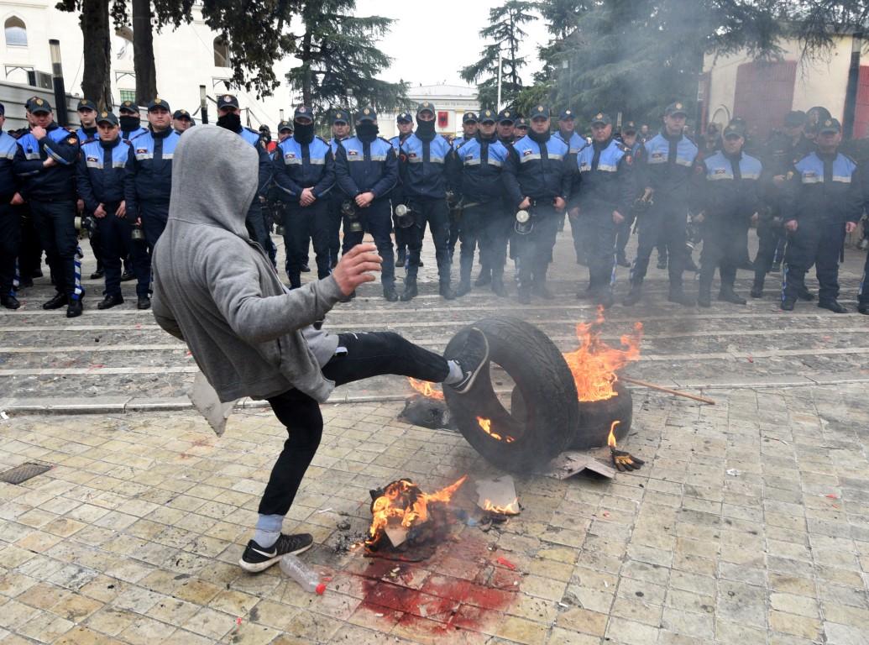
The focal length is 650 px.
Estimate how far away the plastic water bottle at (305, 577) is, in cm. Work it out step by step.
Opposite edges: (282, 557), (324, 592)
True span: about 25.8 cm
Apparent span = sqrt((324 - 282)^2 + (592 - 557)^2) = 55 px
Depth = focal length * true span / apparent span = 650 * 25.8 / 55 = 304.9 cm
